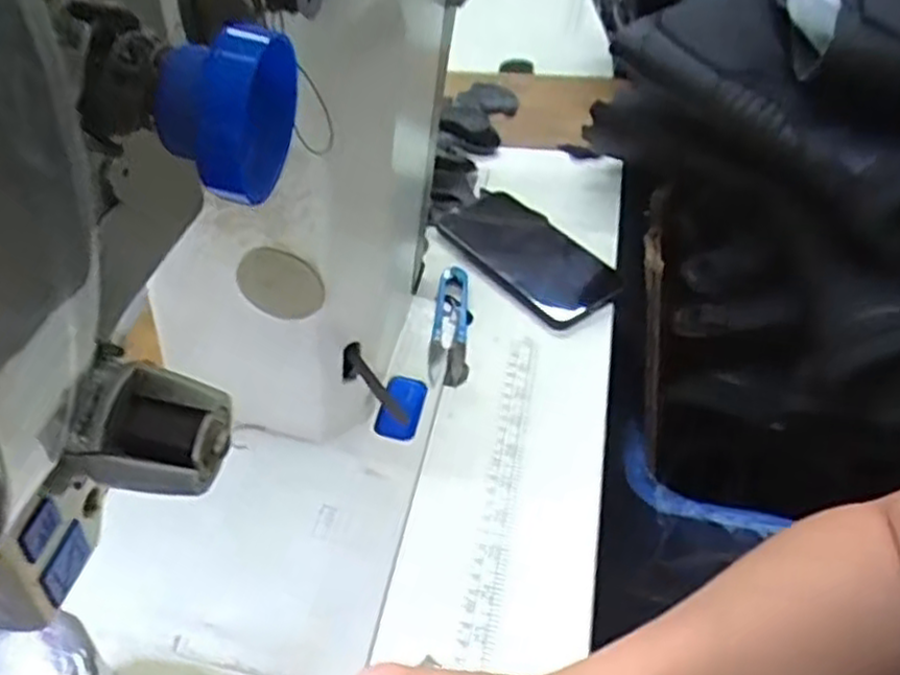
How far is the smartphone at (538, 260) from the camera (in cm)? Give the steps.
Edge pixels: (466, 205), (596, 311)
Actual size parallel to the image plane ≈ 14.2 cm
Size in the image = sqrt((596 - 466)^2 + (311 - 205)^2) = 168 px
Focal length ≈ 770 px
Distance from the camera = focal length * actual size / size in the image = 770 * 14.2 / 168 = 65.1 cm
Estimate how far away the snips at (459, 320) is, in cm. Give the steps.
Edge pixels: (454, 266), (446, 387)
Actual size parallel to the image plane ≈ 9.3 cm
Size in the image = sqrt((454 - 446)^2 + (387 - 266)^2) = 121 px
Distance from the camera = focal length * actual size / size in the image = 770 * 9.3 / 121 = 59.2 cm
